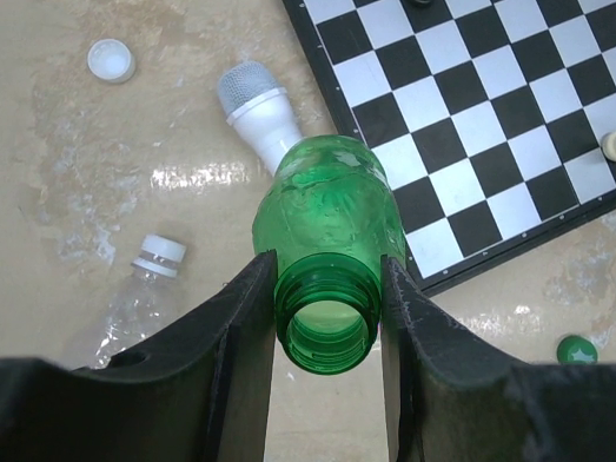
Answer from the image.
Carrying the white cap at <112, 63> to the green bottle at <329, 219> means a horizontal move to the right in the frame.
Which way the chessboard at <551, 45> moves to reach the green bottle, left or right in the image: left.
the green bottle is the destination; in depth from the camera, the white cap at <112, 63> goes closer
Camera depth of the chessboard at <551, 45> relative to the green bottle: farther.
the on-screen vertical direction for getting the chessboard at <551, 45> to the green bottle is down
